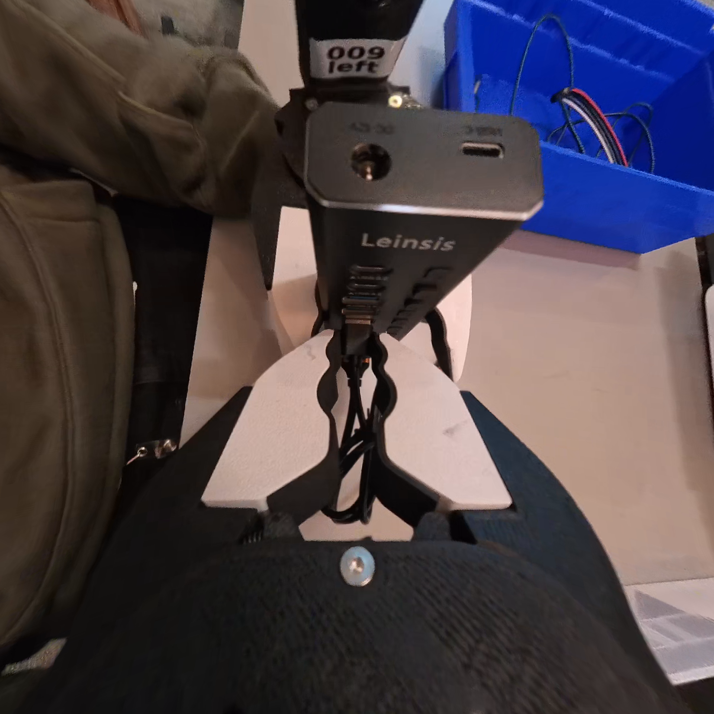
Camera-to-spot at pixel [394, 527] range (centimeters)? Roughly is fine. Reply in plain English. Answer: From where the picture was taken, the spot at pixel [394, 527] is about 24 cm away.
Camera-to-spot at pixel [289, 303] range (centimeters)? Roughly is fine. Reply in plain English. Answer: From where the picture was taken, the spot at pixel [289, 303] is about 14 cm away.
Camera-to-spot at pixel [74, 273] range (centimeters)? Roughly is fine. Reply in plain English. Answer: From where the picture was taken, the spot at pixel [74, 273] is about 18 cm away.
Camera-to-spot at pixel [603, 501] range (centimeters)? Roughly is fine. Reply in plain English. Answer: From where the picture was taken, the spot at pixel [603, 501] is about 30 cm away.
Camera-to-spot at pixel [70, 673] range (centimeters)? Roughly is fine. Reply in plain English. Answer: From where the picture was taken, the spot at pixel [70, 673] is about 4 cm away.
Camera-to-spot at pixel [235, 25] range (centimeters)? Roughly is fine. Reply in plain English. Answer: From where the picture was taken, the spot at pixel [235, 25] is about 109 cm away.
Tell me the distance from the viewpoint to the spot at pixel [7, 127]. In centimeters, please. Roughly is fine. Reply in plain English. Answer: From where the picture was taken, the spot at pixel [7, 127] is about 18 cm away.
